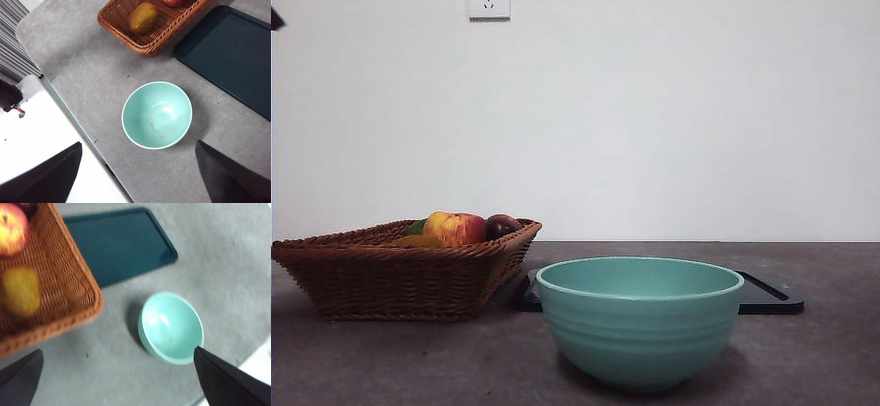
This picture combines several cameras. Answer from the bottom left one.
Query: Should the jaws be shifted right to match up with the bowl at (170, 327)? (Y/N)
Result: Y
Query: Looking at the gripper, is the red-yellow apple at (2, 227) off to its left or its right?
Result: left
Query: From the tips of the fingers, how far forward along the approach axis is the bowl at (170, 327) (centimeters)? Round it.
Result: 28
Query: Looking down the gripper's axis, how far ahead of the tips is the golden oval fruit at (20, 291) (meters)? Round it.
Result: 0.17
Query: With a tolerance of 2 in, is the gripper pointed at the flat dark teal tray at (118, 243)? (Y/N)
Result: Y
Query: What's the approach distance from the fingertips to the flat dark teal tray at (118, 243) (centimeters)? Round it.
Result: 38
